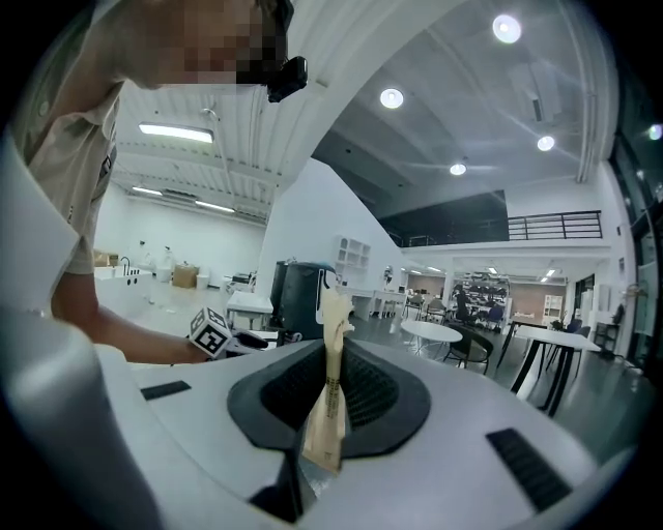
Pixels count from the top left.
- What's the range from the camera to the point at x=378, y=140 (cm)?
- 485.2 centimeters.
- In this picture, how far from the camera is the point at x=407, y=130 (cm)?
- 418.6 centimeters.
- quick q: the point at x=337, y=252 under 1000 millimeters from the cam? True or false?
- False.
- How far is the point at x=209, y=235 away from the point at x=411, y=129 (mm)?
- 7890 millimeters.
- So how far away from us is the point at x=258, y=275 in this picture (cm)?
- 223.0 centimeters.
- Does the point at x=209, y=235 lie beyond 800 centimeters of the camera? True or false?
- False.
